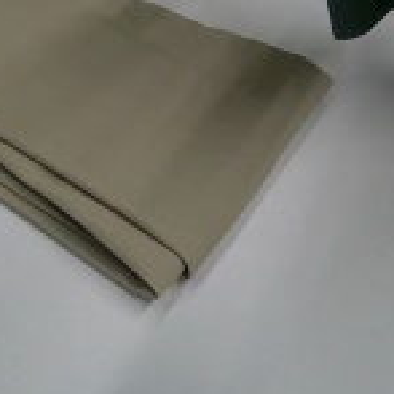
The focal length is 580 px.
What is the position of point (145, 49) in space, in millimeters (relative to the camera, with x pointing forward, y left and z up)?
(332, 30, 86)

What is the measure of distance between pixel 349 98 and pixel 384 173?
65mm

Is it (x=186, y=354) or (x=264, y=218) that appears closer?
(x=186, y=354)

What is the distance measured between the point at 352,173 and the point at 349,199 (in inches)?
0.89

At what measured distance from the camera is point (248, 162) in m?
0.292

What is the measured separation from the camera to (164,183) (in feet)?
0.878

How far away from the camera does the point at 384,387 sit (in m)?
0.233

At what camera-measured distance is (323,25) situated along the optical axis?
427mm

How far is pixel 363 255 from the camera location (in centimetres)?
27.7

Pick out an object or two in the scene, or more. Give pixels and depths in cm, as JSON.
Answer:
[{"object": "folded trousers", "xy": [65, 98], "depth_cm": 29.0}]

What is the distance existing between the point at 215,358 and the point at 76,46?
0.619 feet

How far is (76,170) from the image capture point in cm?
26.0

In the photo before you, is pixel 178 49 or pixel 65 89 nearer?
pixel 65 89

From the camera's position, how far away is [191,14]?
0.393 metres

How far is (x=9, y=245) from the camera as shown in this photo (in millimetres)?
234

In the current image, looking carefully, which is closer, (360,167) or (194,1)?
(360,167)

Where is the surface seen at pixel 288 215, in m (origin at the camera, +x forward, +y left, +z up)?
(0.284, -0.043, -0.008)

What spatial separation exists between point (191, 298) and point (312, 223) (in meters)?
0.079
